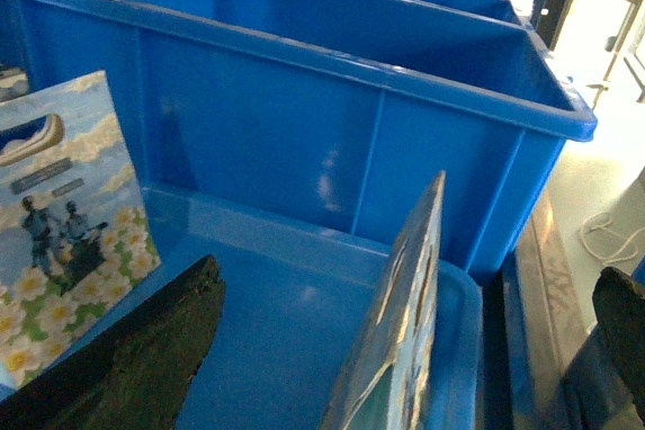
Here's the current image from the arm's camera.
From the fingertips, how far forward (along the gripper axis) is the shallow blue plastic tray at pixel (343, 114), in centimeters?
22.8
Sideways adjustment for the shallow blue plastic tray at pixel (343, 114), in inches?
left by 1.2
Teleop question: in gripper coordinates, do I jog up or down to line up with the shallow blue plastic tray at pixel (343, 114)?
down
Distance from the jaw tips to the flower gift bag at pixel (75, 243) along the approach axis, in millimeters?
142
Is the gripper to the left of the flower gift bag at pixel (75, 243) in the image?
Nope
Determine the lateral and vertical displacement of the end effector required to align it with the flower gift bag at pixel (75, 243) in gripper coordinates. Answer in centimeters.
left by 19.7 and down by 11.3
